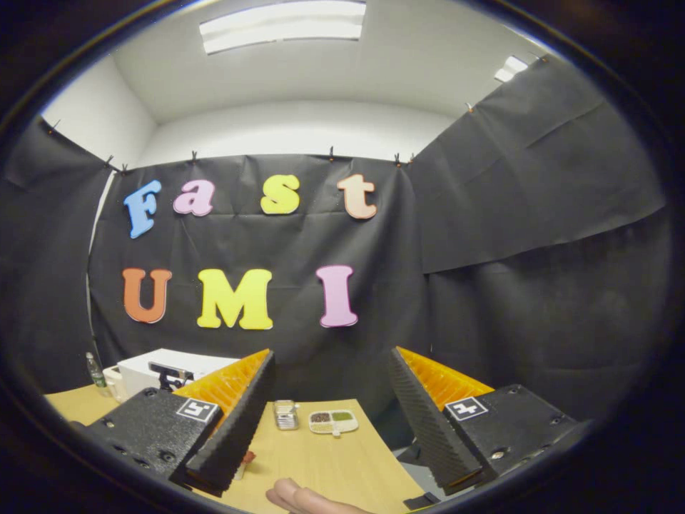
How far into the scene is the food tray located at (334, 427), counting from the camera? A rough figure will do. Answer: 0.55 m
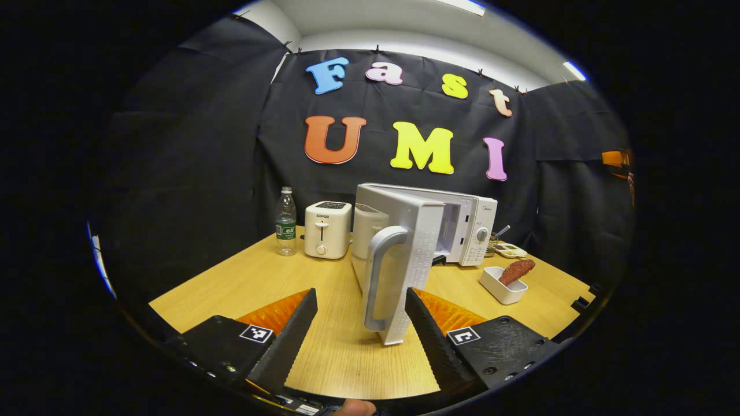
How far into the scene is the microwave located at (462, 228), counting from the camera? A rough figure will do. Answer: 0.48 m
